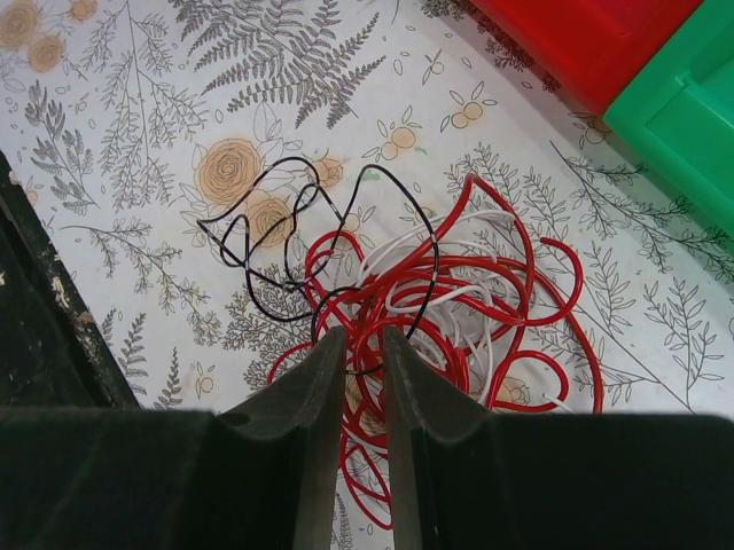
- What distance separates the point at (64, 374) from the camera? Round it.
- approximately 26cm
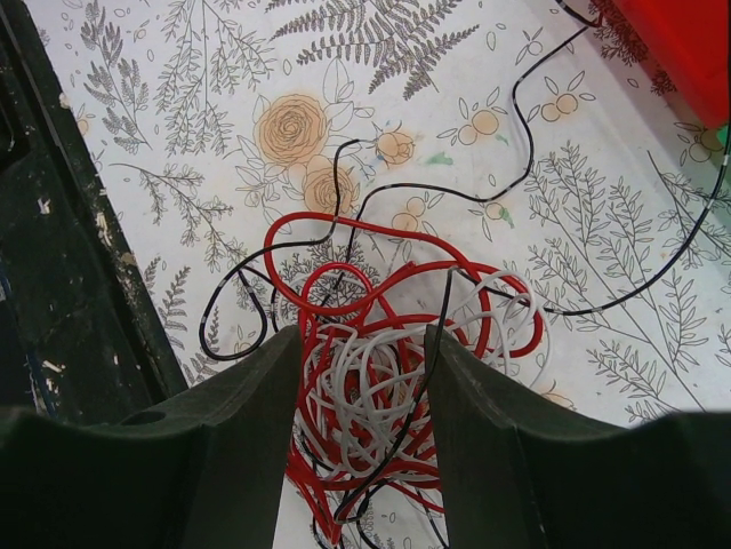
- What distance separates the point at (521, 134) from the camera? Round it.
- approximately 21cm
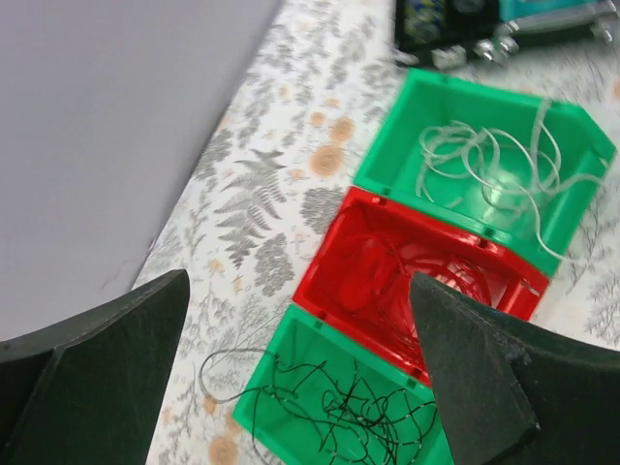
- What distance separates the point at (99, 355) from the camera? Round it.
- approximately 8cm
